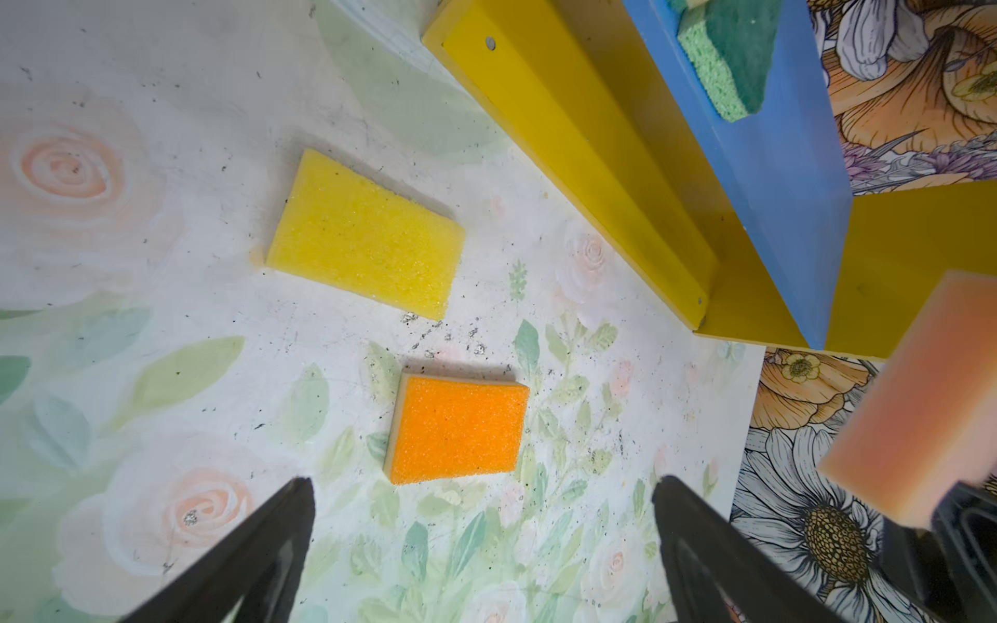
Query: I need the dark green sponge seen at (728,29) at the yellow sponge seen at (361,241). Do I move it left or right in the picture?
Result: left
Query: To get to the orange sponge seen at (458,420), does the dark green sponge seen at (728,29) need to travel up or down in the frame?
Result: down
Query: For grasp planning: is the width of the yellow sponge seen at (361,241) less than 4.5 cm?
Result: nope
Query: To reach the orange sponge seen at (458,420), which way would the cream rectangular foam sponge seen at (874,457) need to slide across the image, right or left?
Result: left
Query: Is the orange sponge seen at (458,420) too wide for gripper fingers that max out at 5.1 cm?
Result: yep
